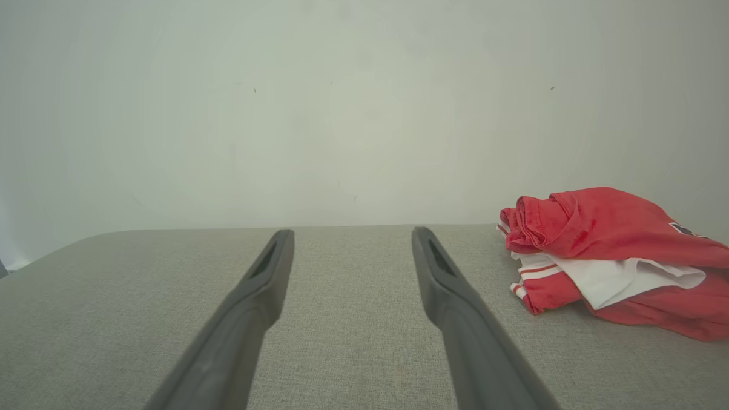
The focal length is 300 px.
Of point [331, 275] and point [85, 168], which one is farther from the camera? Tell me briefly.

Point [85, 168] lies farther out.

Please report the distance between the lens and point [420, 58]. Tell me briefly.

It's about 574mm away.

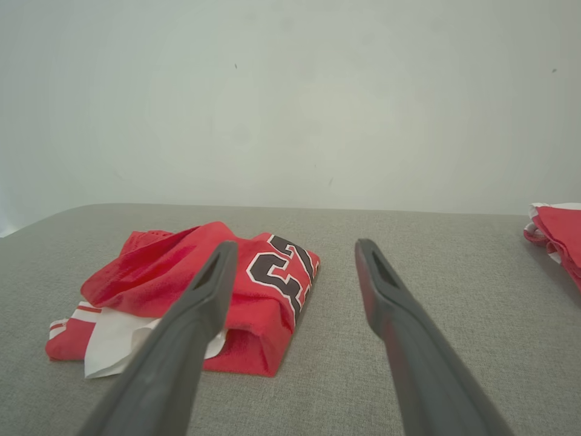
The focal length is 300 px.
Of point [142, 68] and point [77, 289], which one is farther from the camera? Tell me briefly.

Point [142, 68] lies farther out.

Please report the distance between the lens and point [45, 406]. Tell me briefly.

It's about 228mm away.

